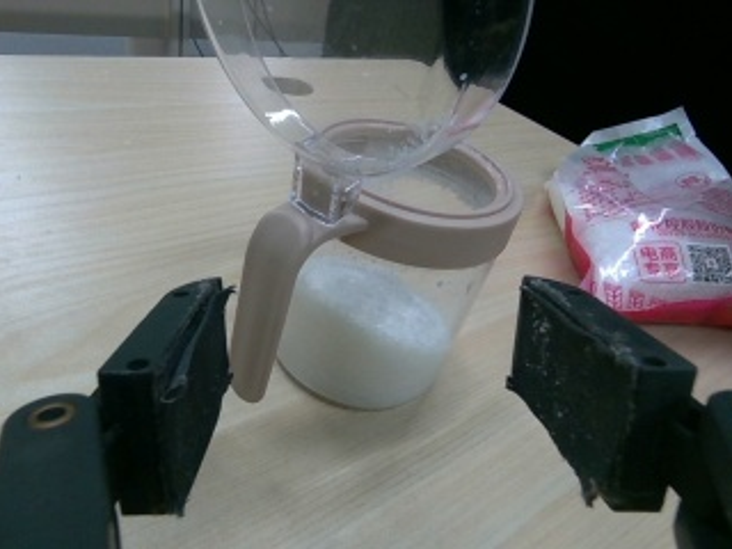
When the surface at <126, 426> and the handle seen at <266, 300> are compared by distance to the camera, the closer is the surface at <126, 426>.
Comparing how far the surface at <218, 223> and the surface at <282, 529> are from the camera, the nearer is the surface at <282, 529>.
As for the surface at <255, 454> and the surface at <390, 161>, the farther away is the surface at <255, 454>.
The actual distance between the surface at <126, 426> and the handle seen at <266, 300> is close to 0.08 metres.
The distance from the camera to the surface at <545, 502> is 0.19 metres.
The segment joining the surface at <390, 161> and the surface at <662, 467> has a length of 0.08 metres.
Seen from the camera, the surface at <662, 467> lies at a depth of 0.07 metres.
